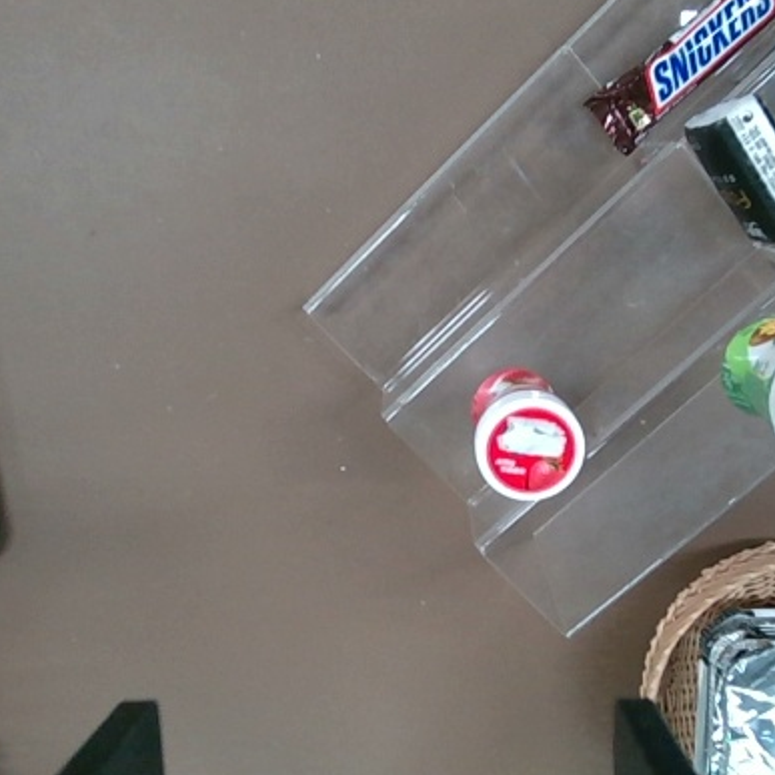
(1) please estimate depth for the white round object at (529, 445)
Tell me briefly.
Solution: Around 15.2 inches.
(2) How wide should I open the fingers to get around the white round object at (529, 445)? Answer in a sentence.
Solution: I'd say 2.1 inches.
